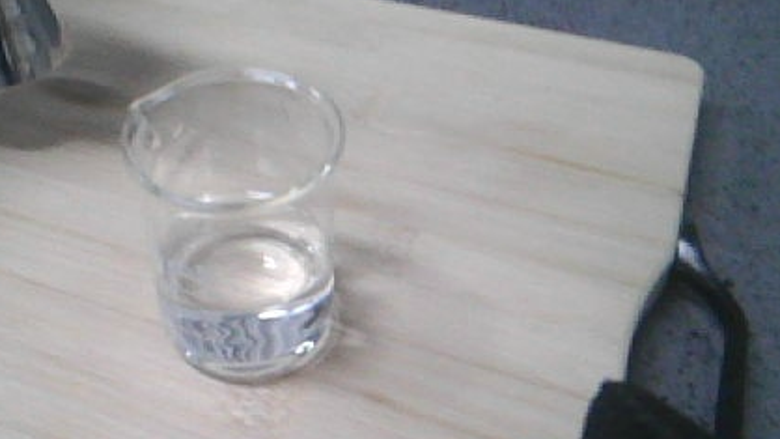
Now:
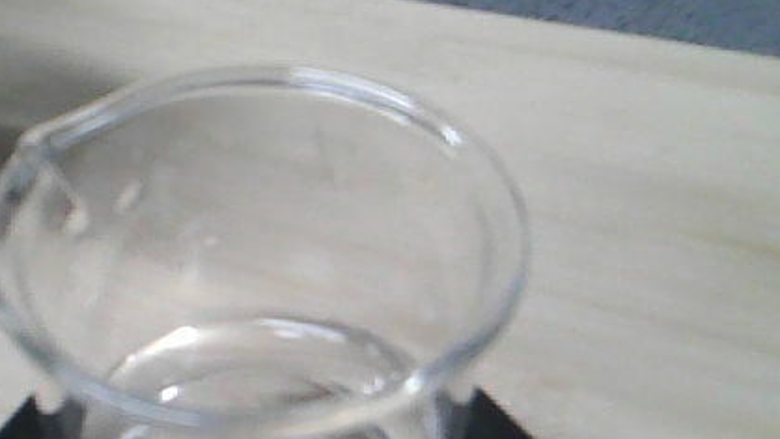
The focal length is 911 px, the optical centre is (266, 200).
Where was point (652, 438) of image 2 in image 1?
[454, 253]
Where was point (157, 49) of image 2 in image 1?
[173, 26]
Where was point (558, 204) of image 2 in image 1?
[427, 130]
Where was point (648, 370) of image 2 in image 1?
[460, 221]
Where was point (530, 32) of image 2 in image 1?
[429, 17]
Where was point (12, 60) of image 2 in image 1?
[74, 33]
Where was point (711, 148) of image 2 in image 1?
[529, 96]
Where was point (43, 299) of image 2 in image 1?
[111, 183]
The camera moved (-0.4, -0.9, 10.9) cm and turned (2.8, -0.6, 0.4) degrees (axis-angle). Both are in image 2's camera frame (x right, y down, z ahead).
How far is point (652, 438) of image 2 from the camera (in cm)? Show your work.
Match in image 1: (454, 253)
Lens distortion: small
Without the rotation = (454, 253) rotated by (-2.8, 0.6, -0.4) degrees = (465, 297)
Shift in x = 465 − 652 = -187 px
Pixels from centre = 465 − 266 = 199 px
Depth = (focal length × move right − pixels from centre × move ahead) ÷ shift = (911 × (-0.4) − 199 × 10.9) ÷ (-187) = (-364.4 − 2169.1) ÷ (-187) = -2533.5 ÷ (-187) = 13.5 cm
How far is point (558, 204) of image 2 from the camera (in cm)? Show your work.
Match in image 1: (427, 130)
Lens distortion: small
Without the rotation = (427, 130) rotated by (-2.8, 0.6, -0.4) degrees = (436, 173)
Shift in x = 436 − 558 = -122 px
Pixels from centre = 436 − 266 = 170 px
Depth = (focal length × move right − pixels from centre × move ahead) ÷ shift = (911 × (-0.4) − 170 × 10.9) ÷ (-122) = (-364.4 − 1853) ÷ (-122) = -2217.4 ÷ (-122) = 18.2 cm
